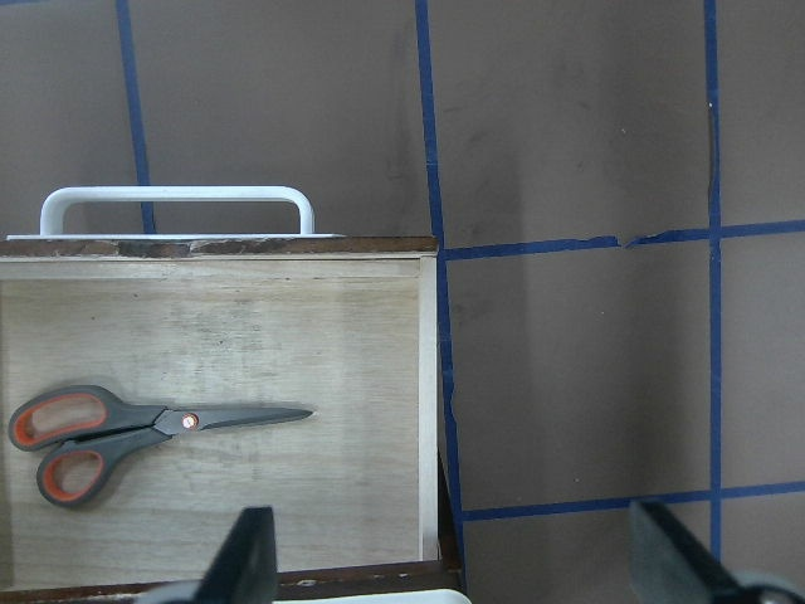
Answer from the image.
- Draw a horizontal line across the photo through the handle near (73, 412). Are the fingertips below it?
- Yep.
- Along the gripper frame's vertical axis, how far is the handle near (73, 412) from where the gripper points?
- Down by 36 mm.
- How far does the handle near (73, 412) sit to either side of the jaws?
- Left by 234 mm.
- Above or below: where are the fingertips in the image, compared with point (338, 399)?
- Below.
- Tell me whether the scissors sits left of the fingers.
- Yep.
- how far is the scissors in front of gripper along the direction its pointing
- 220 mm.
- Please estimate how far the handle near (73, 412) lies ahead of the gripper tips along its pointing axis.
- 226 mm.
